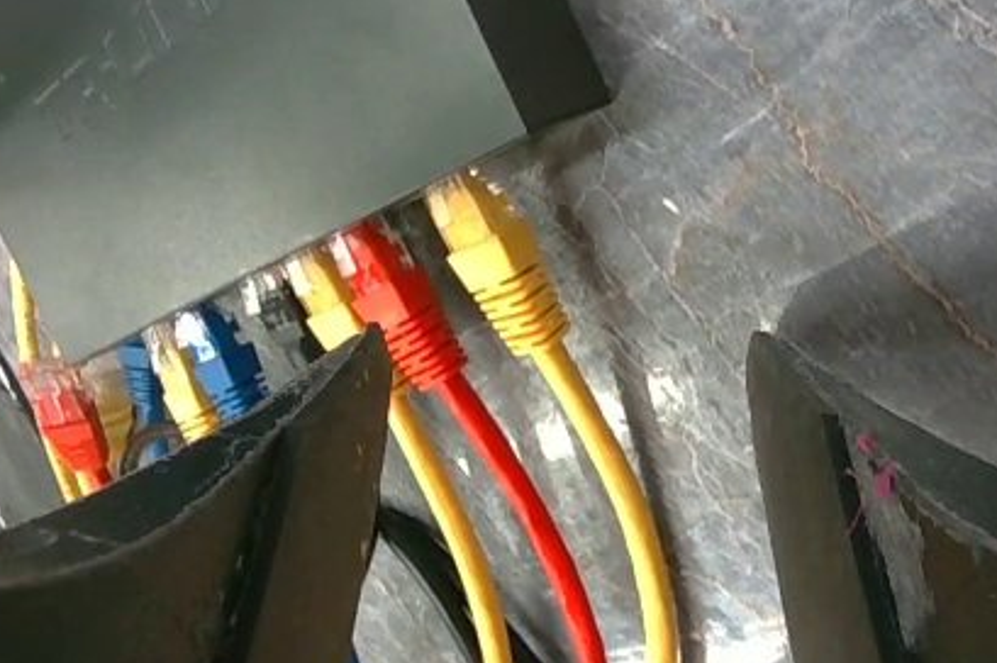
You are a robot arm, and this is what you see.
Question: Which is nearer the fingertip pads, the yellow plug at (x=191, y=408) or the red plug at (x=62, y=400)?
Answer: The yellow plug.

